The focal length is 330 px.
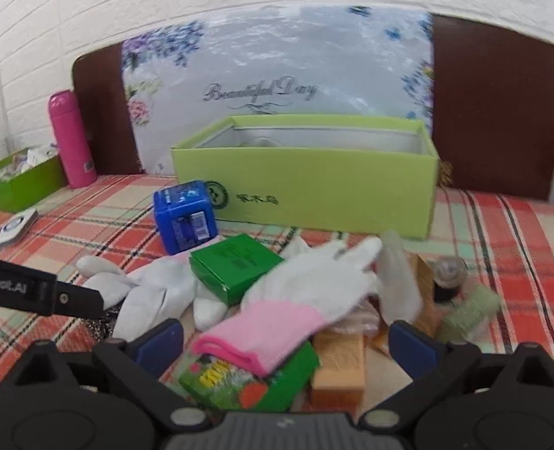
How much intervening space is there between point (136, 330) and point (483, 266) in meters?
0.304

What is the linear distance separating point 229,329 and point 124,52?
1.717 ft

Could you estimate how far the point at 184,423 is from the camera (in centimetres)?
5.3

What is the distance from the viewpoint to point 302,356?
0.559 ft

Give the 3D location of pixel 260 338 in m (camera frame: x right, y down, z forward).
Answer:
(-0.010, 0.063, 0.176)

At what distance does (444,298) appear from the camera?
0.242m

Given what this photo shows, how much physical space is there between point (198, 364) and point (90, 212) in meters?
0.361

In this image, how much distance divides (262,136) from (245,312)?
336 millimetres

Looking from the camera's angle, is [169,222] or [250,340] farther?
[169,222]

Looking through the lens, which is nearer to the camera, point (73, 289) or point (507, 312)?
point (73, 289)

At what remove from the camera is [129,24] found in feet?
1.546

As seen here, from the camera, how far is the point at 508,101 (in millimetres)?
343

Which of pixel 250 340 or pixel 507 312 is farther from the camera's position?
pixel 507 312

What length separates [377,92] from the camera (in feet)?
1.320

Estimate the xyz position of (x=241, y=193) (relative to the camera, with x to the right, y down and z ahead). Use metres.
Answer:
(-0.038, -0.034, 0.353)

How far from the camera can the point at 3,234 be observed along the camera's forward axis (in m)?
0.380

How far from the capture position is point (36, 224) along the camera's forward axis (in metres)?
0.427
